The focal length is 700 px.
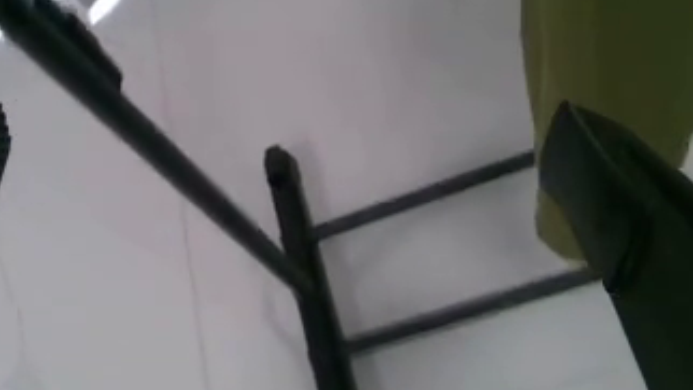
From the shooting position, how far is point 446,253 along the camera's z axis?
2.729ft

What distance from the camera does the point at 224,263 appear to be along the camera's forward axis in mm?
896

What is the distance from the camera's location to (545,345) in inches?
30.38

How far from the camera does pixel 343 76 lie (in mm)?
962

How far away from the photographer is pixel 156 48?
1.080 m

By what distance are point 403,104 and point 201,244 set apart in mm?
321

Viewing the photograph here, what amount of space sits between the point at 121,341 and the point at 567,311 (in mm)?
531

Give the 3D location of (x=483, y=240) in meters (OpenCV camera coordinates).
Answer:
(0.148, 0.050, 0.828)

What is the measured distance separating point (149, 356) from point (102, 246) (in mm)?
181

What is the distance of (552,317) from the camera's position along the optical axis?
0.781 m

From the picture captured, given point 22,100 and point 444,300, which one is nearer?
point 444,300

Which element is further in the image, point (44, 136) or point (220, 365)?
point (44, 136)

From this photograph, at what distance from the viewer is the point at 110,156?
3.321ft

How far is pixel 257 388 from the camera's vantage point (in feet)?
2.699

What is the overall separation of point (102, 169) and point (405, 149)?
1.479 feet

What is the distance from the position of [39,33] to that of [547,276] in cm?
59.7

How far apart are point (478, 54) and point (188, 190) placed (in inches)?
19.98

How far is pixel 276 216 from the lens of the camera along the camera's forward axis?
2.856ft

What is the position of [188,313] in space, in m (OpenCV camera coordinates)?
(-0.203, 0.152, 0.881)

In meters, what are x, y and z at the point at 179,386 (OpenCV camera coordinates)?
(-0.205, 0.235, 0.845)

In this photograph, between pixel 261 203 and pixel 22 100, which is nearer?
pixel 261 203
